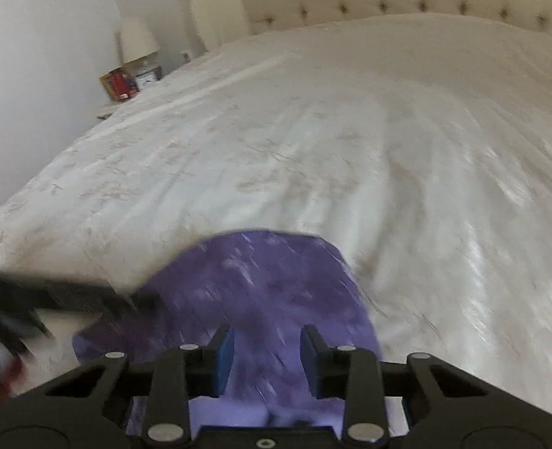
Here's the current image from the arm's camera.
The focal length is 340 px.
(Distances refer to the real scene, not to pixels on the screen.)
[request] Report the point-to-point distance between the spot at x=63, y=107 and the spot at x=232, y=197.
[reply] about 1.514 meters
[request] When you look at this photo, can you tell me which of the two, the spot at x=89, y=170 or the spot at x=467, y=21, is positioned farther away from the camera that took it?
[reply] the spot at x=467, y=21
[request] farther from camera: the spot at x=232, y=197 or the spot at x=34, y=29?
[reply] the spot at x=34, y=29
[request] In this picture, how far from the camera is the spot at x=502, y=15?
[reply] about 0.787 meters
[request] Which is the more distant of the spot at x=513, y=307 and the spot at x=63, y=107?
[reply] the spot at x=63, y=107
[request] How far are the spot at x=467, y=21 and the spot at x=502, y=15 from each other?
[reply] about 0.141 meters
